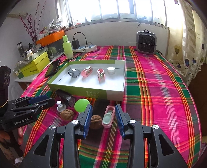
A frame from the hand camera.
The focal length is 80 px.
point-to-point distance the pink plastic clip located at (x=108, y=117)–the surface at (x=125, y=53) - 382 mm.
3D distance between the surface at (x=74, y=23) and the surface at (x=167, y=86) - 848 mm.
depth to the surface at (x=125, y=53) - 408 mm.
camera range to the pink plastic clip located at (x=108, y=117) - 140 mm.
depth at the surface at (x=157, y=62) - 306 mm.
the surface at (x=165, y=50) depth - 498 mm.
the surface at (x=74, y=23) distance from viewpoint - 550 mm.
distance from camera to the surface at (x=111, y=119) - 137 mm.
